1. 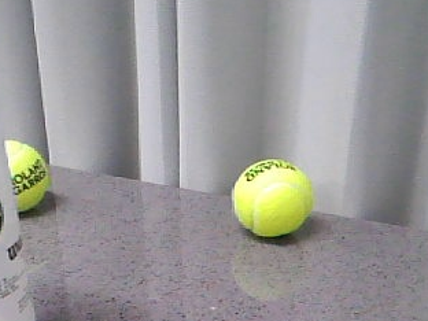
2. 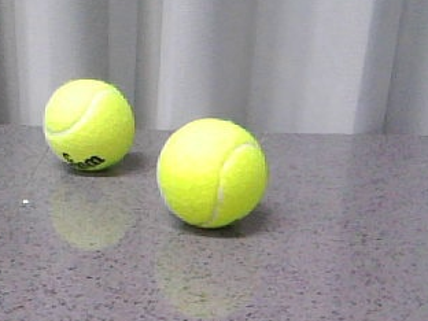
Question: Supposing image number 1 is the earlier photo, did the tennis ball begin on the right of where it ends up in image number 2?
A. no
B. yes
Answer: B

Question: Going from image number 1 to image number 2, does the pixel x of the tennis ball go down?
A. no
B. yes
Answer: B

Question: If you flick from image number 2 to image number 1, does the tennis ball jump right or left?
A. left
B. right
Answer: B

